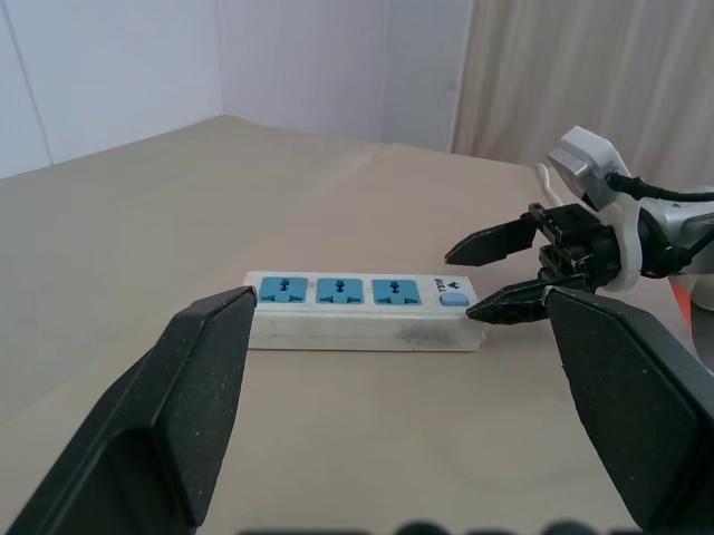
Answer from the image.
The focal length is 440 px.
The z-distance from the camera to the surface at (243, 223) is 50 cm.
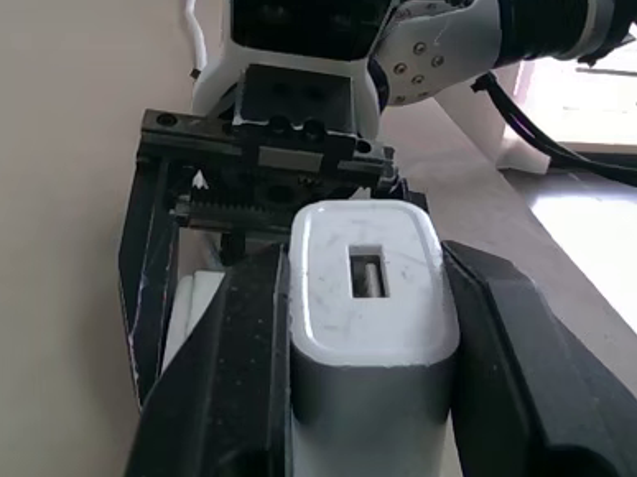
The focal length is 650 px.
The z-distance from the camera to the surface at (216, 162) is 19 cm.
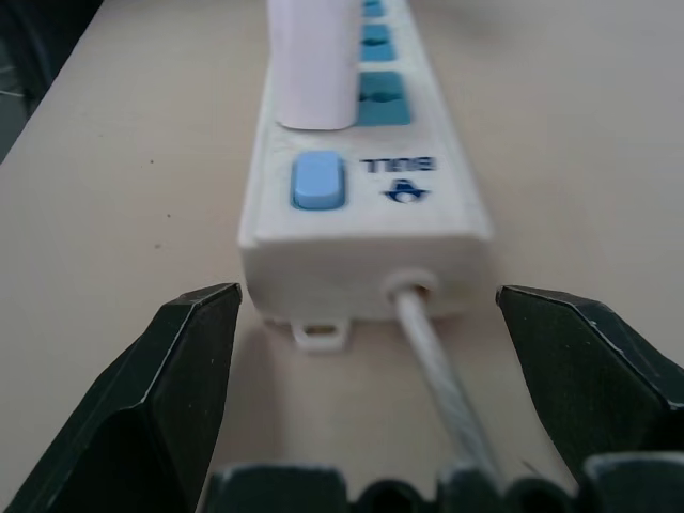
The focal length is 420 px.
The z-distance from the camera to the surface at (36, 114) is 18 cm.
